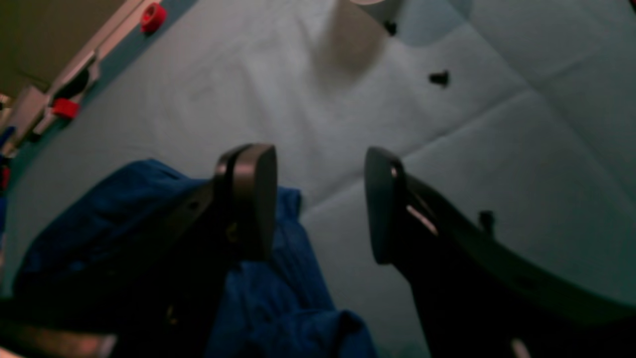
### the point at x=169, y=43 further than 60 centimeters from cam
no

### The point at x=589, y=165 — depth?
The depth is 0.16 meters.

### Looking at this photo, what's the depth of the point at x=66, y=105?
0.52 meters from the camera.

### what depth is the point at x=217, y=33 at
0.39 meters, roughly.

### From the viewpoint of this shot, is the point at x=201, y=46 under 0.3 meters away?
no

